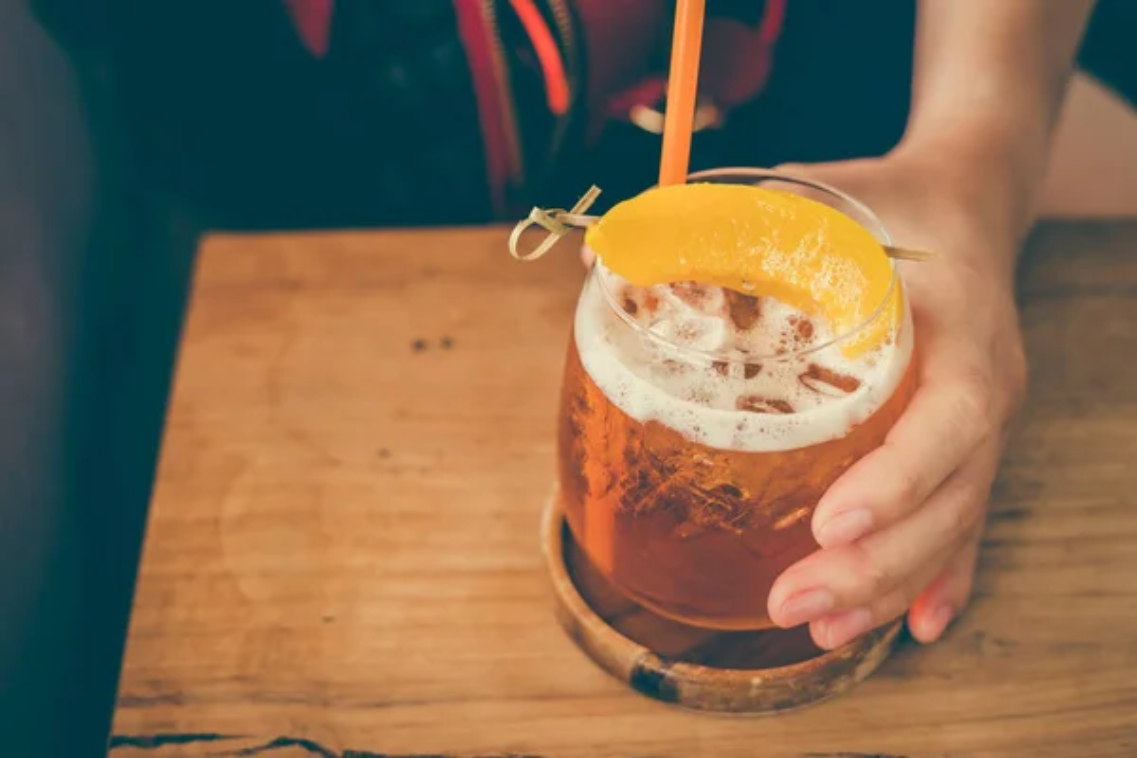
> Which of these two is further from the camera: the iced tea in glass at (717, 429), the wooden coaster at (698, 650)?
the wooden coaster
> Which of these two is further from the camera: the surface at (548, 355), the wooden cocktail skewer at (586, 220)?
the surface at (548, 355)
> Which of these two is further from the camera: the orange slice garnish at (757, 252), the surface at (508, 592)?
the surface at (508, 592)
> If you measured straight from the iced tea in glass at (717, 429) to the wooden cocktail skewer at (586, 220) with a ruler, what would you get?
2.5 inches
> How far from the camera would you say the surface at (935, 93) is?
23.6 inches
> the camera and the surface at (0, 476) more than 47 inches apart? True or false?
false
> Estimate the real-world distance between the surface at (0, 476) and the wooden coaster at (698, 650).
10.9 inches
